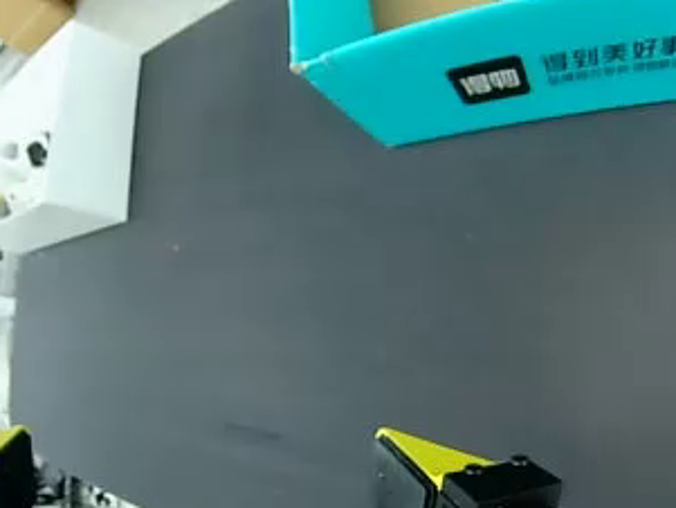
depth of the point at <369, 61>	31.0cm.
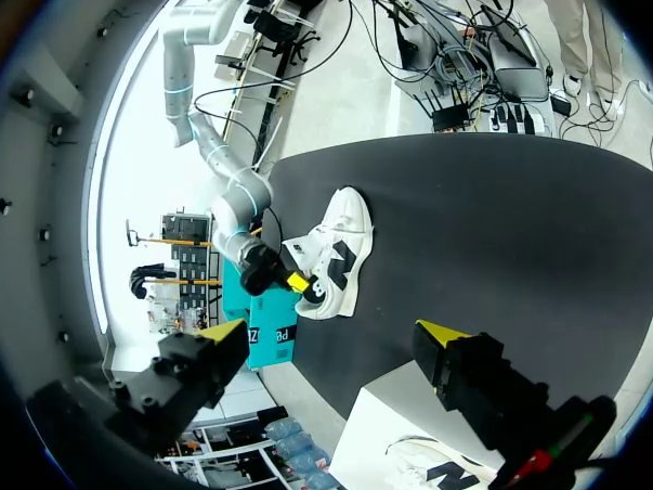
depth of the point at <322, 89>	203.4cm.
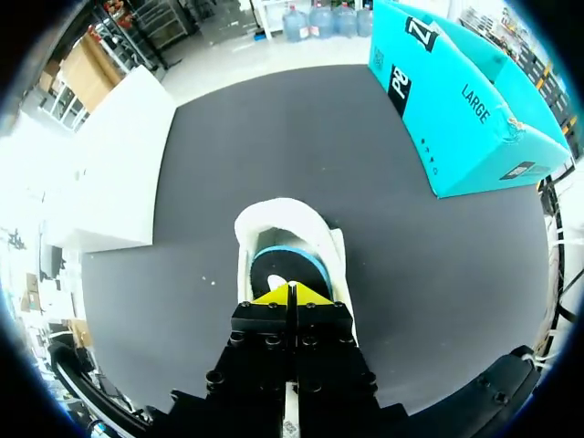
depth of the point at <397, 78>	19.6cm.
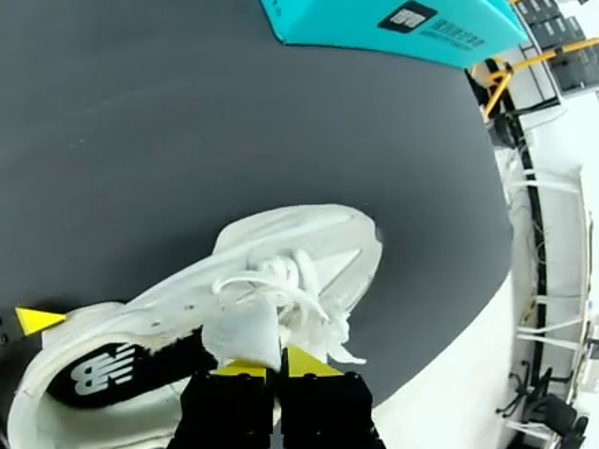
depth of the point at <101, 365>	13.5cm.
